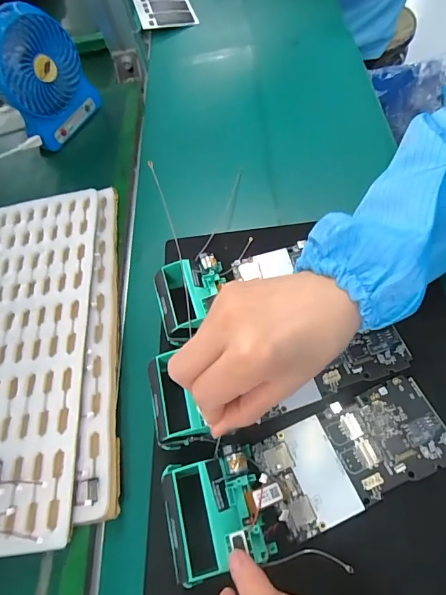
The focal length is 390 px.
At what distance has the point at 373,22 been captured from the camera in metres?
0.769

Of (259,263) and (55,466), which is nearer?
(55,466)

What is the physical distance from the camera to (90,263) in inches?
14.47

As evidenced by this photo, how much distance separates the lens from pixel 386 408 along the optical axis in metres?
0.283

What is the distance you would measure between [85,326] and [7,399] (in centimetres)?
7.9

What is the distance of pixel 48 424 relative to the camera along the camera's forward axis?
0.298 m

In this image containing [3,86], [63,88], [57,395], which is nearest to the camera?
[57,395]

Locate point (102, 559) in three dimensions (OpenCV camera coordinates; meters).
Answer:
(-0.081, 0.177, 0.269)

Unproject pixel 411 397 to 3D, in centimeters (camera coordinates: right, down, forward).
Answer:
(14.1, 7.4, 28.4)

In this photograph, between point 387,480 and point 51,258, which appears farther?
point 51,258

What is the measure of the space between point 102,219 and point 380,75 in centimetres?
60.7

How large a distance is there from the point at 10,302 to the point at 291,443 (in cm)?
27.3

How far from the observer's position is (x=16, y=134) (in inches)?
20.46

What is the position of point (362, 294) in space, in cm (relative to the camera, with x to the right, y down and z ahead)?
(8.4, -0.1, 23.1)

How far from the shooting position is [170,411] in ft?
0.916

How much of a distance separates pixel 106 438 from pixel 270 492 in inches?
5.06

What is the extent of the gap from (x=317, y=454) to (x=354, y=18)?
828 mm

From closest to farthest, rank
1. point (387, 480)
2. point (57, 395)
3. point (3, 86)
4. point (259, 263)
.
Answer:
1. point (387, 480)
2. point (57, 395)
3. point (259, 263)
4. point (3, 86)

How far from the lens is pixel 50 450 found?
0.289 m

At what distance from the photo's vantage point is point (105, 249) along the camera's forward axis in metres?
0.388

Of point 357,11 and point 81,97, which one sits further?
point 357,11

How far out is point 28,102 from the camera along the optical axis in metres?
0.446

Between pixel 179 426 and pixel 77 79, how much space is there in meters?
0.431
